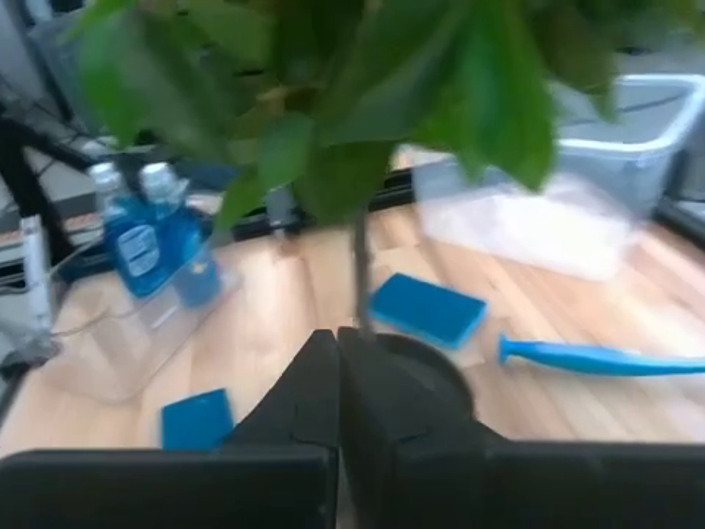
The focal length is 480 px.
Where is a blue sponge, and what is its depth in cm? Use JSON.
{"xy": [429, 310], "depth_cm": 46.7}
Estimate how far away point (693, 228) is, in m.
0.484
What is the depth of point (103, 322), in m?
0.587
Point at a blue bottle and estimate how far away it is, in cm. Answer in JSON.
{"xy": [132, 237], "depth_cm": 57.5}
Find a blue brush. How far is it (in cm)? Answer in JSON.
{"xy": [582, 359], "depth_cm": 37.1}
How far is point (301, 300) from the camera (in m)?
0.541
